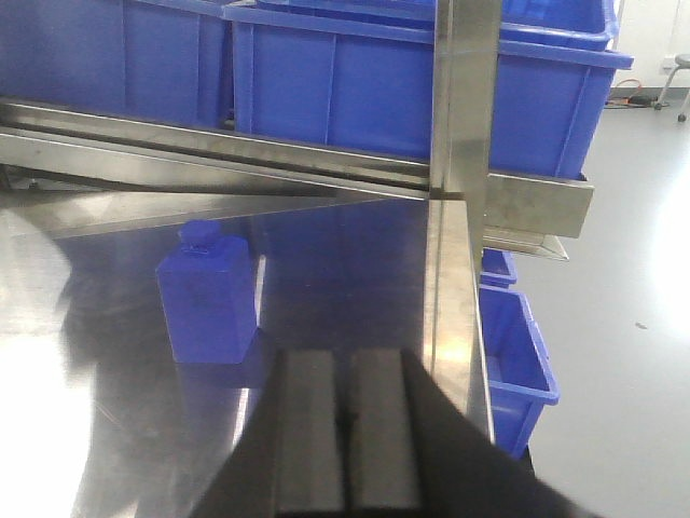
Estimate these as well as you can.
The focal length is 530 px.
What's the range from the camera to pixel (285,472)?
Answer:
Approx. 7.8 cm
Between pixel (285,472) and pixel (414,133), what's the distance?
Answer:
Approx. 60.4 cm
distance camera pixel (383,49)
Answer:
Approx. 61.3 cm
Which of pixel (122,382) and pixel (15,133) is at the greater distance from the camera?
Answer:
Pixel (15,133)
